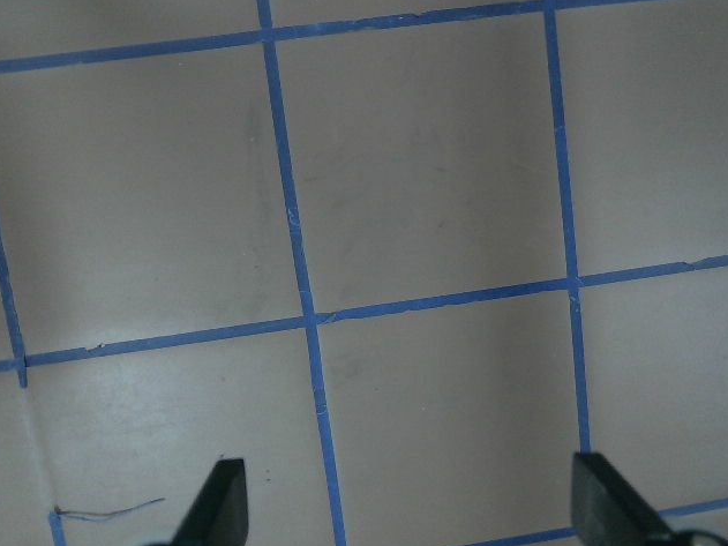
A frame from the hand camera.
Estimate the distance that separates the spot at pixel (53, 124) and the spot at pixel (428, 360). [cm]

Looks like 36.9 centimeters.

Estimate the distance that separates the spot at pixel (172, 506) and the spot at pixel (402, 484). [cm]

Looks like 20.7 centimeters.

Estimate the distance that separates the spot at pixel (173, 156) and the spot at pixel (534, 524). [cm]

Looks like 46.8 centimeters.

What's the camera depth reading for the spot at pixel (53, 124) in cm?

About 43.1 centimeters from the camera.

From the camera, how far is the spot at pixel (173, 156) in cm?

It's about 44.2 centimeters away.

What depth would a depth sensor at the camera report for the spot at pixel (402, 484) in cm?

Its depth is about 49.4 centimeters.

